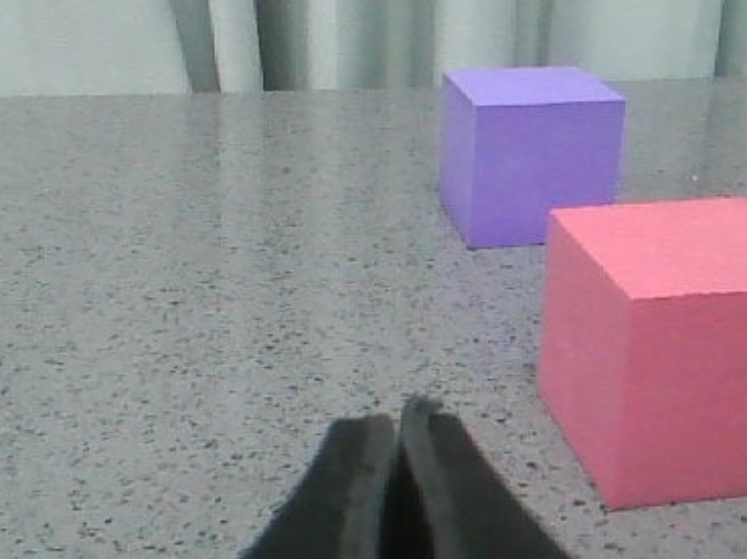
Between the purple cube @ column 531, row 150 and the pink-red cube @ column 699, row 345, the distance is 17 cm.
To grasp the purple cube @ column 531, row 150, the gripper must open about 8 cm.
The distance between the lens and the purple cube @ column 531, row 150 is 39 cm.
